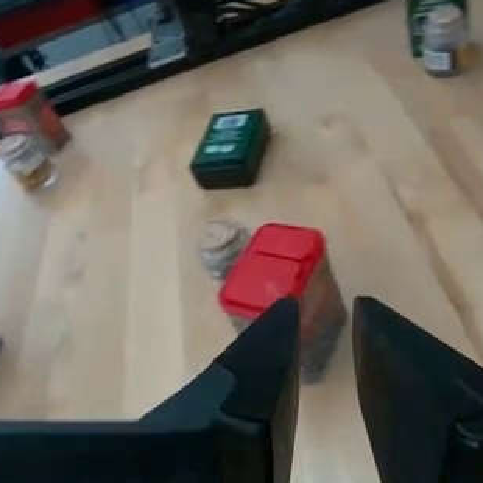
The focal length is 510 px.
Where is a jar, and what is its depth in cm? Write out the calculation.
Location: (24, 156)
Edges: (12, 174), (41, 148)
Size in pixels = sqrt((41 - 12)^2 + (174 - 148)^2) = 39 px
Physical size: about 4.2 cm
Depth = focal length * physical size / size in pixels = 510 * 4.2 / 39 = 54.9 cm
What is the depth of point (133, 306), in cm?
40.8
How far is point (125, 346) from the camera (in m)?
0.383
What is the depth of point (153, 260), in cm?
43.8
